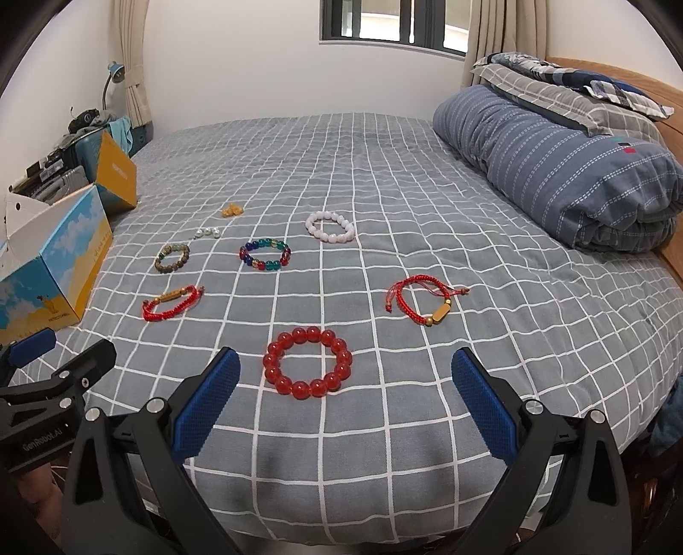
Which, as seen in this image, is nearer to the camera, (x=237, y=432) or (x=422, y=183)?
(x=237, y=432)

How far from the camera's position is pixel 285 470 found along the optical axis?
0.469 ft

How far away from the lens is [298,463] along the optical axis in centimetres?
14.8

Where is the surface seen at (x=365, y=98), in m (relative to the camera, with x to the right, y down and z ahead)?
(0.077, -0.843, 1.029)

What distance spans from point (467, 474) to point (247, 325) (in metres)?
0.23

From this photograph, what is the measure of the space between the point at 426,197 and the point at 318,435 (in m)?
0.46

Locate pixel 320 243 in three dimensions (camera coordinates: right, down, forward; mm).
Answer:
(-37, -45, 349)

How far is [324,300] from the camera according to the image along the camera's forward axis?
27.2 centimetres

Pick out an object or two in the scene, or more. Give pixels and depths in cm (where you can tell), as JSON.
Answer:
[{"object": "white bead bracelet", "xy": [330, 228]}, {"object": "multicolour bead bracelet", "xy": [265, 254]}, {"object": "rolled blue striped duvet", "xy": [562, 171], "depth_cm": 32.0}, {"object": "red bead bracelet", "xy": [308, 362]}]

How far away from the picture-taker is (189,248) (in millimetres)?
329

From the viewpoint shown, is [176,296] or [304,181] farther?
[304,181]

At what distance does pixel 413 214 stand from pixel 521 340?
273 millimetres

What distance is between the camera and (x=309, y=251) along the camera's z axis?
33.2cm

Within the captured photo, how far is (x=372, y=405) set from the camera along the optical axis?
18.5cm

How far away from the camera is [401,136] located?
2.963 feet

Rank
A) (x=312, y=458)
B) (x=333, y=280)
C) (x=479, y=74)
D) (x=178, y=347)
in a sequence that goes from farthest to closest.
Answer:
(x=479, y=74)
(x=333, y=280)
(x=178, y=347)
(x=312, y=458)

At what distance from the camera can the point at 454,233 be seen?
370mm

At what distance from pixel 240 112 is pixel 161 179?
2.130ft
